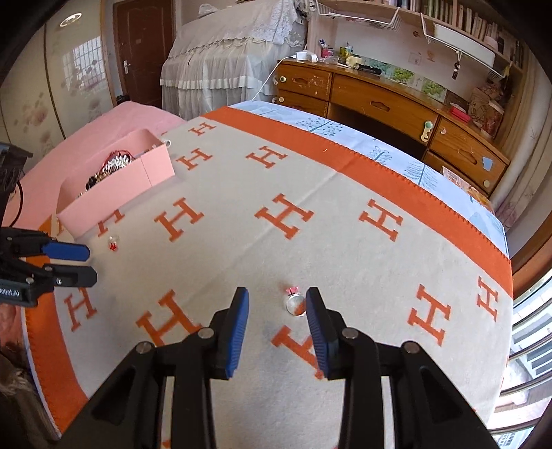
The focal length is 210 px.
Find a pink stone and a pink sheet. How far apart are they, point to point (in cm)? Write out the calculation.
Pink stone: at (295, 301), depth ≈ 15.5 cm
Pink sheet: at (114, 121), depth ≈ 86.1 cm
Offset in the image plane ≈ 127.8 cm
Depth offset = 86.1 − 15.5 = 70.6 cm
Distance = √(offset in the image plane² + depth offset²) = √(127.8² + 70.6²) = 146.0 cm
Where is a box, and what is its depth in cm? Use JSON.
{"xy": [117, 193], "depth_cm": 20.3}
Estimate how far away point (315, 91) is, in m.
0.829
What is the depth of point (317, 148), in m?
0.298
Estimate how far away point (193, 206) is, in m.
0.215
